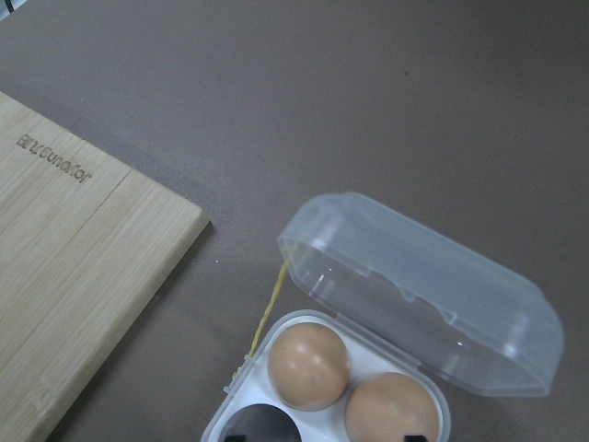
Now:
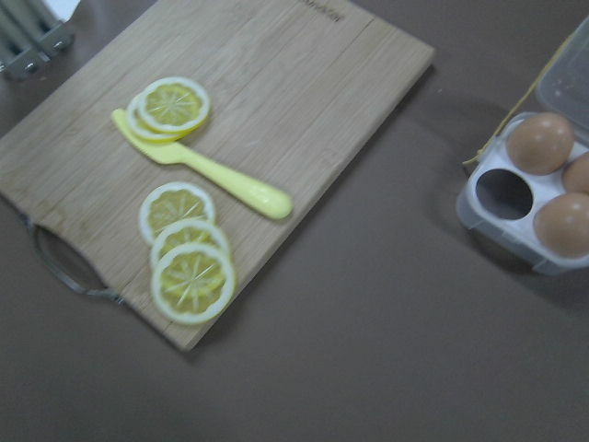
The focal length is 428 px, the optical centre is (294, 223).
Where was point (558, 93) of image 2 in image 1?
[331, 283]
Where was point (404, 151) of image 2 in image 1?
[161, 361]
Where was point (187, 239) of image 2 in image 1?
out of view
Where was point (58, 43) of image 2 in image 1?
out of view
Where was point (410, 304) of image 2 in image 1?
out of view
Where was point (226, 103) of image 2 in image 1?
out of view
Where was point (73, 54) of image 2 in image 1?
out of view
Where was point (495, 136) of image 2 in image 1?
[255, 351]
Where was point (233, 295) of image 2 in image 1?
out of view
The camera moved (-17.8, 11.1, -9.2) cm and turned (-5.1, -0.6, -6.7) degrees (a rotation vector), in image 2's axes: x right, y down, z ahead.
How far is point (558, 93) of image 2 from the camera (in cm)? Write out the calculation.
In image 1: (331, 283)
Lens distortion: small
With the camera's turn undone = (331, 283) rotated by (5.1, 0.6, 6.7) degrees = (330, 249)
Parallax in x = 330 - 558 = -228 px
Pixels from centre = 330 - 294 = 36 px
Depth = (focal length × move right - pixels from centre × move ahead) / parallax = (428 × (-17.8) - 36 × (-9.2)) / (-228) = (-7618.4 - (-331.2)) / (-228) = -7287.2 / (-228) = 32.0 cm
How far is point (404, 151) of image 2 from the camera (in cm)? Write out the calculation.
In image 1: (161, 361)
Lens distortion: small
With the camera's turn undone = (161, 361) rotated by (5.1, 0.6, 6.7) degrees = (156, 304)
Parallax in x = 156 - 404 = -248 px
Pixels from centre = 156 - 294 = -138 px
Depth = (focal length × move right - pixels from centre × move ahead) / parallax = (428 × (-17.8) - (-138) × (-9.2)) / (-248) = (-7618.4 - 1269.6) / (-248) = -8888 / (-248) = 35.8 cm
